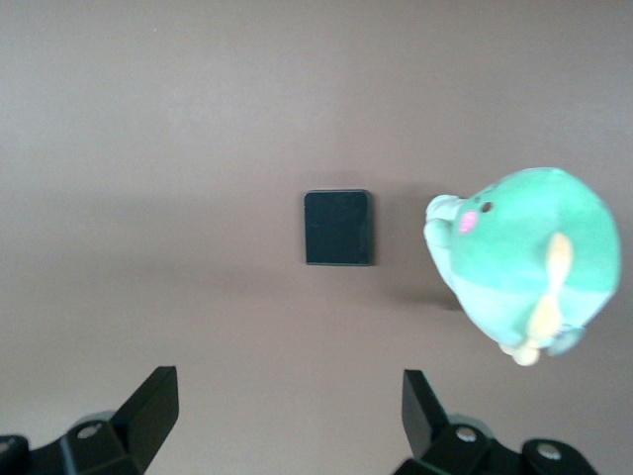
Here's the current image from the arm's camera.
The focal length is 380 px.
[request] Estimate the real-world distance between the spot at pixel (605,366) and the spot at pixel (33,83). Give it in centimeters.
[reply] 75 cm
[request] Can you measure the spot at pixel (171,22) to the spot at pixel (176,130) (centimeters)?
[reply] 12 cm
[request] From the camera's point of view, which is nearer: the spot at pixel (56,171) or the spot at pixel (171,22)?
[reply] the spot at pixel (171,22)
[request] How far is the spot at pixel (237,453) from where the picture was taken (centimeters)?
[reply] 53 cm
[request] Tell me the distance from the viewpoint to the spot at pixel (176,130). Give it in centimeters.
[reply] 45 cm
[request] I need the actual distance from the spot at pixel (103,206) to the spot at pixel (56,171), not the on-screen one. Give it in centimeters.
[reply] 8 cm
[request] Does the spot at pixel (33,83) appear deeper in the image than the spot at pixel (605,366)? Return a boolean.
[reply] true
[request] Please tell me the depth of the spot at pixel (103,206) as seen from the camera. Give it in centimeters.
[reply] 49 cm
